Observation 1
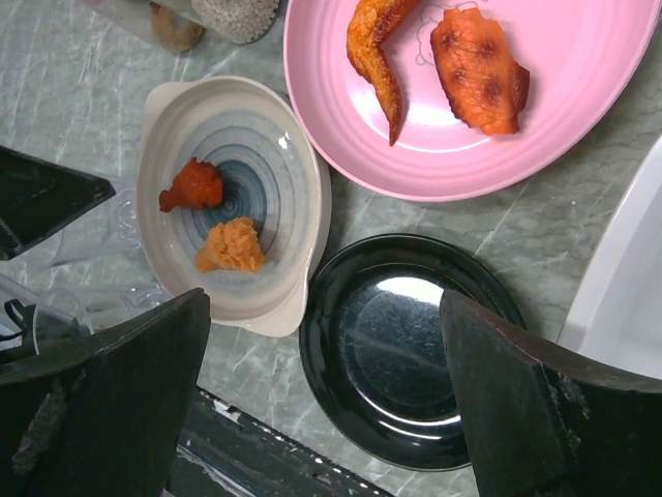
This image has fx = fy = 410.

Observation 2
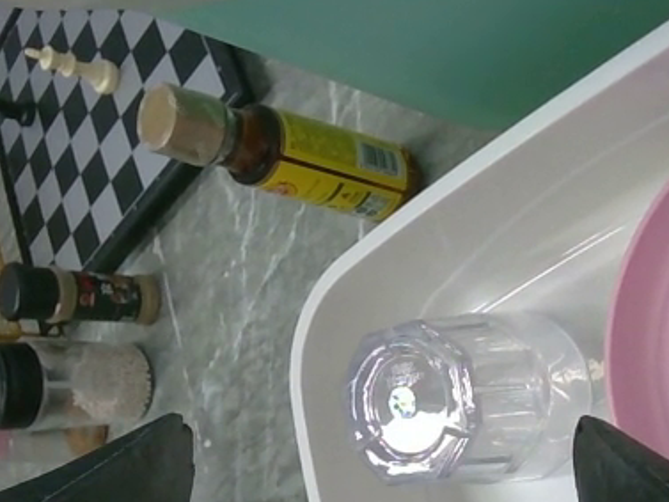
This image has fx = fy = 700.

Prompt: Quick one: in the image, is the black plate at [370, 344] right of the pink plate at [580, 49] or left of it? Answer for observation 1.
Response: left

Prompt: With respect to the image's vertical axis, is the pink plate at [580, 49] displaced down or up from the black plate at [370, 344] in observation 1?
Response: up

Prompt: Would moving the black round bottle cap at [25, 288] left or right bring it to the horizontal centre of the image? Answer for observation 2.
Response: right

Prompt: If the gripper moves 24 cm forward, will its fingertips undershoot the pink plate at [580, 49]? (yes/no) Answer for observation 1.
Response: No

